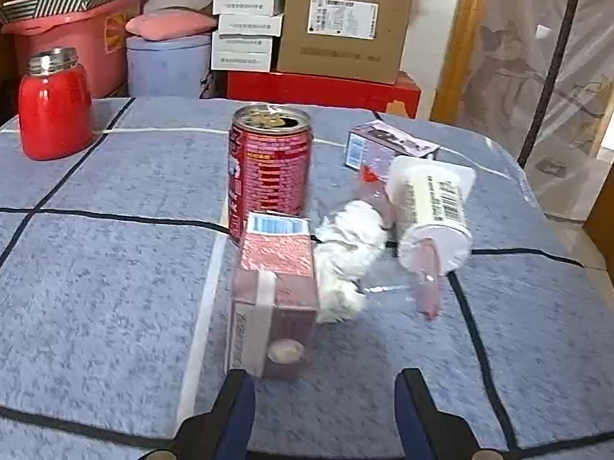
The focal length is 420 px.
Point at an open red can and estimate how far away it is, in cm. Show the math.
Location: (271, 173)
Opposite edges: (228, 172), (309, 172)
Size in the image = 309 - 228 = 81 px
True size ≈ 4.8 cm
Depth = focal length × true size / size in the image = 420 × 4.8 / 81 = 24.9 cm
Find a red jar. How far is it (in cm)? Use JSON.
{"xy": [54, 111], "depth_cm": 31.6}
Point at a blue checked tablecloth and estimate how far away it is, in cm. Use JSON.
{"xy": [58, 304], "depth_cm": 20.9}
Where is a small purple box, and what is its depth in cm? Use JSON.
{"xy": [388, 142], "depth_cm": 35.1}
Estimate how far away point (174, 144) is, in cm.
37.5
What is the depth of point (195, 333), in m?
0.212
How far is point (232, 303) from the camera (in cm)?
16.8
